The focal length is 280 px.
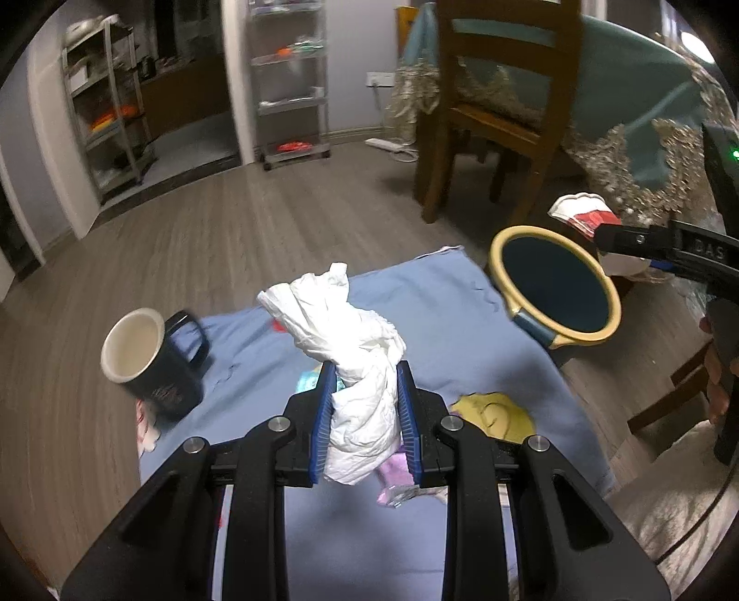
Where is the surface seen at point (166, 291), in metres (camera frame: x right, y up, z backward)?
(-0.606, 0.032, -0.707)

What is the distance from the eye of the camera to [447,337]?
1.129ft

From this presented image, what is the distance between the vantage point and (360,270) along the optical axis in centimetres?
76.1

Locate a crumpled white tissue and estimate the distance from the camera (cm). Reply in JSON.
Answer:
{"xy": [351, 352], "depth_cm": 11.9}

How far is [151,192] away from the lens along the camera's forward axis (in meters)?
1.198

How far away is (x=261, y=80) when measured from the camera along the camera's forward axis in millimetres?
966

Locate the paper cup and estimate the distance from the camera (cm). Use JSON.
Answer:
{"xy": [582, 212], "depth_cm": 15.9}

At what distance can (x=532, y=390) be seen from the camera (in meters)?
0.289

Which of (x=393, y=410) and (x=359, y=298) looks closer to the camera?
(x=393, y=410)

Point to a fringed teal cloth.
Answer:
(646, 152)

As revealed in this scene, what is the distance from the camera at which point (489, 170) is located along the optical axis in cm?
127.0

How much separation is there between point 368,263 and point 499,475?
73.5cm

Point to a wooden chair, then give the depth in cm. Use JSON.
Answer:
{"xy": [499, 115], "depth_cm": 54.0}

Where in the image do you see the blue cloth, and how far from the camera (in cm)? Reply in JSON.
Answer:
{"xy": [462, 324], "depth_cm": 35.6}

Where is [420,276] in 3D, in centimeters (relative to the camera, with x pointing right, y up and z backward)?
(7.9, 3.8, -40.7)

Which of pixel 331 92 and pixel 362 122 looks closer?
pixel 331 92

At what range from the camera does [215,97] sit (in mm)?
2099

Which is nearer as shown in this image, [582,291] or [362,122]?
[582,291]

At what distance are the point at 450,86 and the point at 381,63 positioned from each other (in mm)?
933

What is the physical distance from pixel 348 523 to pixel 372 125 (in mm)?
1764

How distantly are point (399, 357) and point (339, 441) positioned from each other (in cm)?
4.5

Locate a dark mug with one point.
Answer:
(148, 360)

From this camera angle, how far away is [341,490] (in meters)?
0.231
